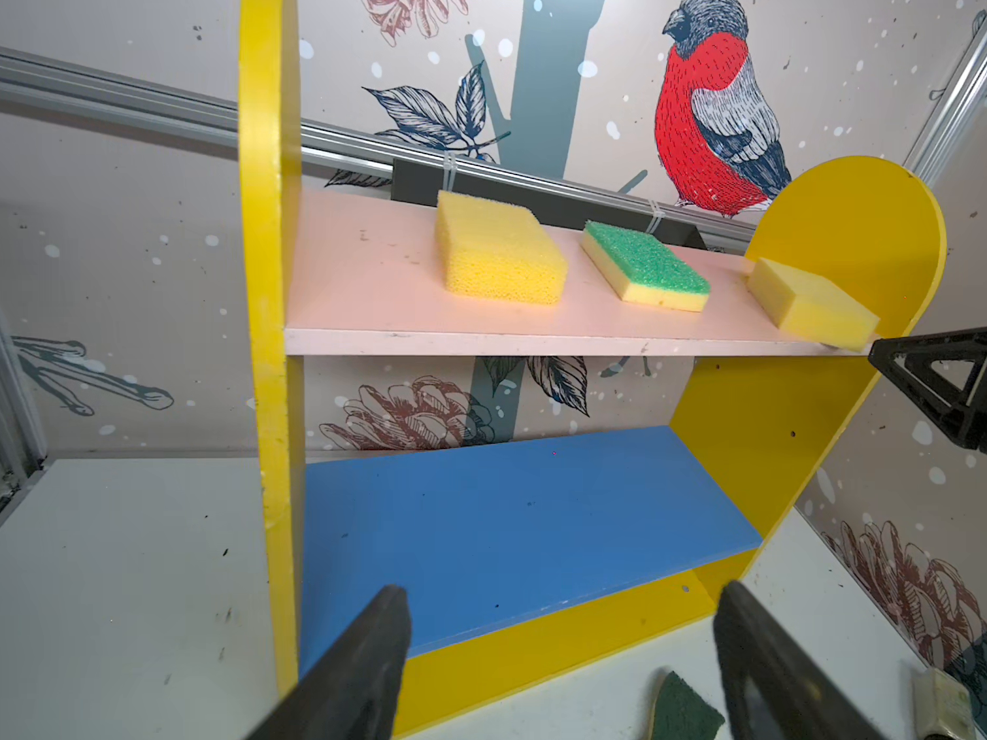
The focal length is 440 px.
> If the robot picked up the yellow foam sponge block at 807,305, would it need to carry it left or right to reach the blue board at 511,531?
Left
> Pick the green-topped sponge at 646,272 as your reference: is the yellow foam sponge block at 807,305 to the left or to the right in the frame?
Right
> To head to the yellow foam sponge block at 807,305, should the blue board at 511,531 move down or up in the image?
Up
> Judging by the image, which way, down or up, should the blue board at 511,531 go to reach the green-topped sponge?
Up
> Will the fingertips go beyond the green-topped sponge if the gripper is pushed forward 50cm?
Yes
